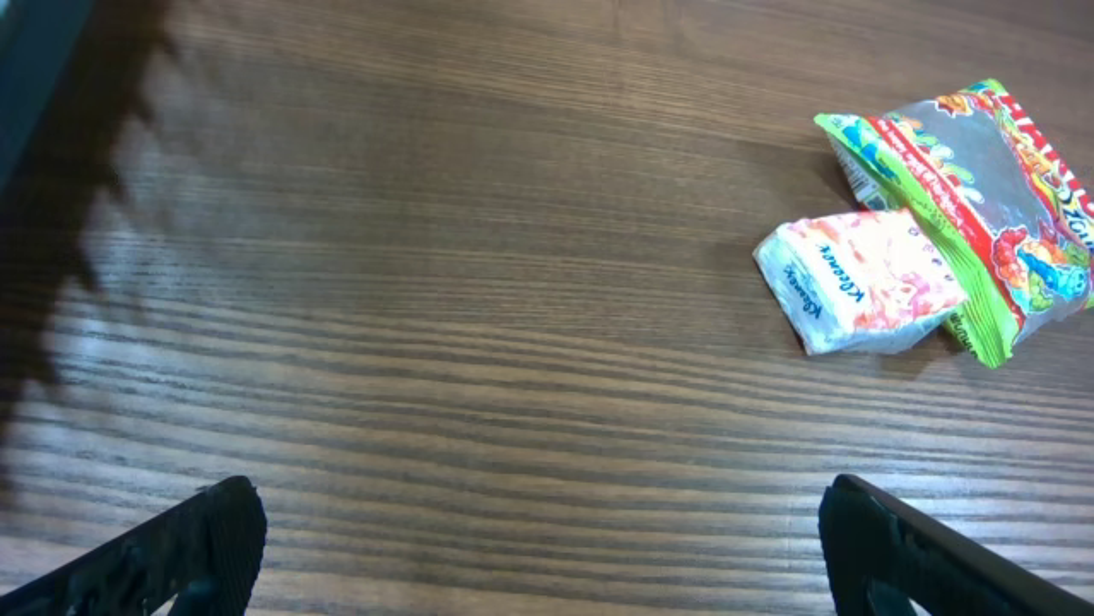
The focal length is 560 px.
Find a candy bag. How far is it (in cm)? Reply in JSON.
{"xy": [954, 159], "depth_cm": 25.3}
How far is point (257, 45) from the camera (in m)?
0.250
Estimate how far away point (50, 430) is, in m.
0.172
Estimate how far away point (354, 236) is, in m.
0.221
